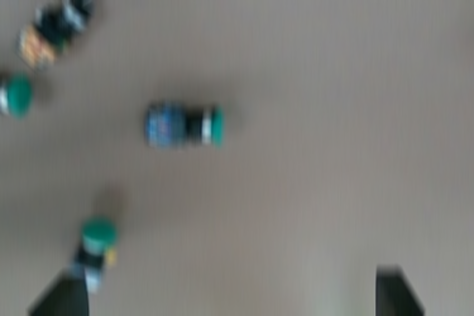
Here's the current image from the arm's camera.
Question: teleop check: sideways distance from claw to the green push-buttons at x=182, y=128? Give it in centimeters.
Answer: 7.0 to the left

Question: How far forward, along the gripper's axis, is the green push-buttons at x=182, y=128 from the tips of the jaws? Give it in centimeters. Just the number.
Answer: 34.1

